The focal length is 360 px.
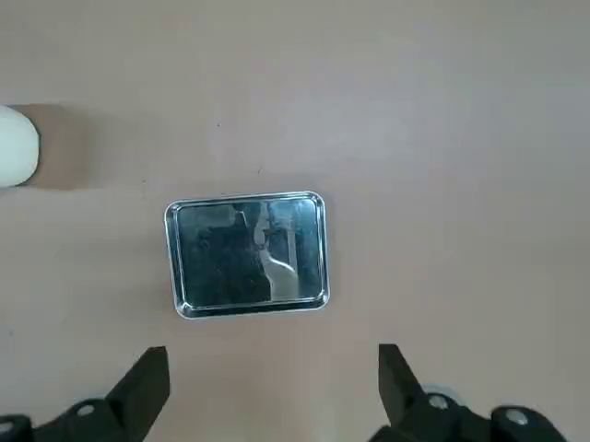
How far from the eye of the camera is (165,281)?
0.620 m

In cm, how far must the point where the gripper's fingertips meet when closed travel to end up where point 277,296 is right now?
47.3

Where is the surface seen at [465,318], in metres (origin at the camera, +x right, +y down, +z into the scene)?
(0.305, 0.173, 0.640)

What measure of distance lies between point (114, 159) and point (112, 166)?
0.012m

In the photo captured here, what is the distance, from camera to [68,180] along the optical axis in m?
0.594

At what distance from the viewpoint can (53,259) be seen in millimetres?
610

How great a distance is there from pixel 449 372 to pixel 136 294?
0.582 m

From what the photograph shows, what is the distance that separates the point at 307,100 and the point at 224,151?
16.1 centimetres

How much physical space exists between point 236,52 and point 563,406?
86.7 centimetres

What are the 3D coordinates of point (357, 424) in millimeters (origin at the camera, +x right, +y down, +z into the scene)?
(114, 377, 663)

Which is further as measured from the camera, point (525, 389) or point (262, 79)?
point (525, 389)

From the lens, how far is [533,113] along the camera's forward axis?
0.597 metres

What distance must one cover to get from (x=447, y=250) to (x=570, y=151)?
0.266 metres

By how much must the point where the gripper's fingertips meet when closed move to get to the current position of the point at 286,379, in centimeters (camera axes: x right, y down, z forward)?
(-1.0, 23.3, 49.3)

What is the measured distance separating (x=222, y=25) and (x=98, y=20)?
197 millimetres

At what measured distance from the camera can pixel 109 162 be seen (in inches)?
23.30

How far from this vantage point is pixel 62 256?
610 mm

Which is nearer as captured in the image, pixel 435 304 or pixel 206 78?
pixel 206 78

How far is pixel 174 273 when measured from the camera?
61.1 centimetres

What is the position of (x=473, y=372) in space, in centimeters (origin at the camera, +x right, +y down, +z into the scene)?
(32.7, 27.7, 65.4)

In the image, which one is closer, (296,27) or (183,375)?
(296,27)

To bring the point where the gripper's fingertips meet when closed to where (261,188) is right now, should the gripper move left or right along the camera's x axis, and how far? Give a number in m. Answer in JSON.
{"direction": "left", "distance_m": 0.050}

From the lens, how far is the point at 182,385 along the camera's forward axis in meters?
0.645

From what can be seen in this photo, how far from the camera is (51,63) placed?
0.569 metres

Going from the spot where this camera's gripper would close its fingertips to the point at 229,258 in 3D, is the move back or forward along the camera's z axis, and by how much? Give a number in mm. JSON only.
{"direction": "forward", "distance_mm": 455}
